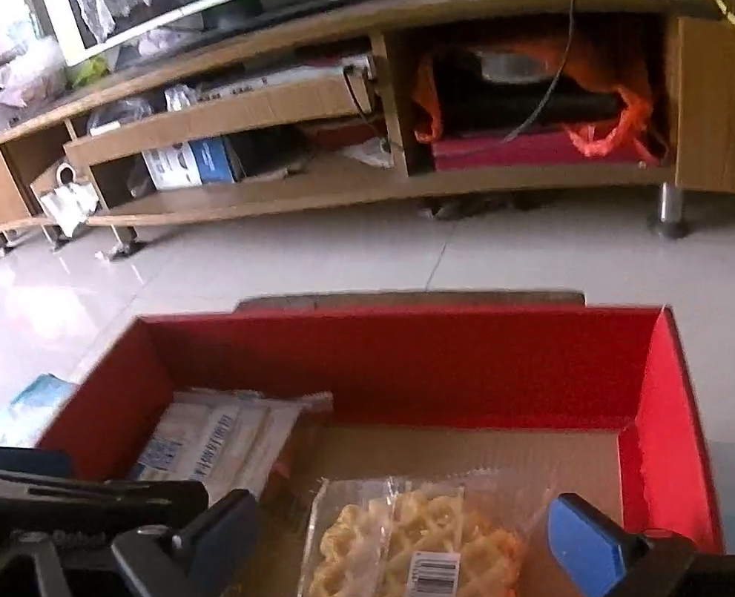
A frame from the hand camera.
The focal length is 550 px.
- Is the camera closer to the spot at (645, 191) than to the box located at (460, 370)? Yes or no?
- no
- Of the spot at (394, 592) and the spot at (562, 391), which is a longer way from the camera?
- That would be the spot at (562, 391).
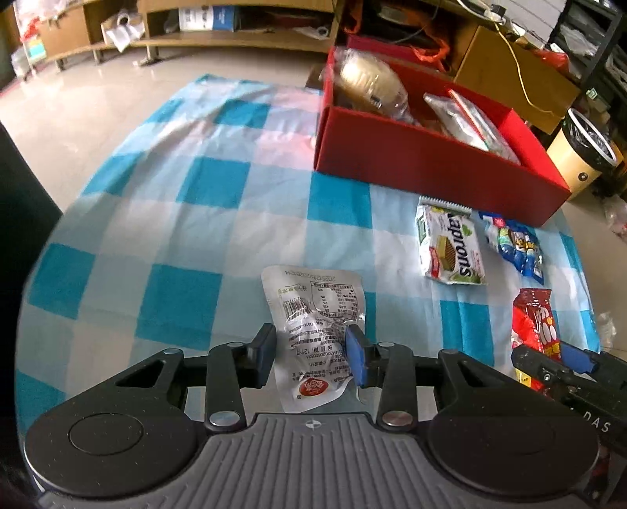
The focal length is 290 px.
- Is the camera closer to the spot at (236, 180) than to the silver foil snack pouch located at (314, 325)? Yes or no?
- no
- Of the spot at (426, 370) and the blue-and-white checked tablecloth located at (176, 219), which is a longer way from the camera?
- That would be the blue-and-white checked tablecloth located at (176, 219).
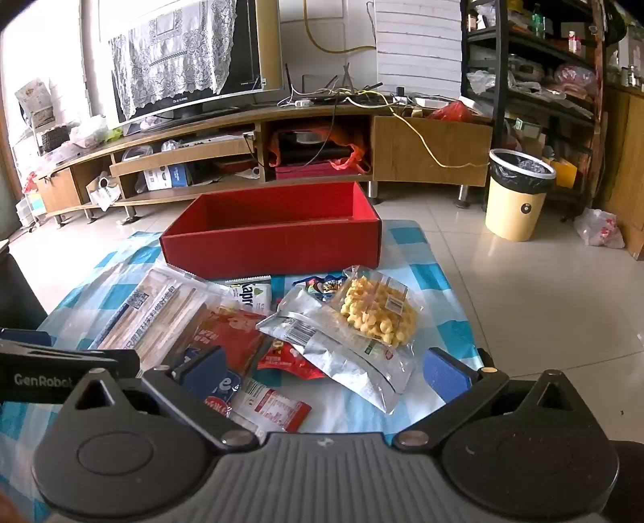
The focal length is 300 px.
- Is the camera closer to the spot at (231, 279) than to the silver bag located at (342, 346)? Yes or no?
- no
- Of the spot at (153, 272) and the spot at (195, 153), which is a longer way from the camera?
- That would be the spot at (195, 153).
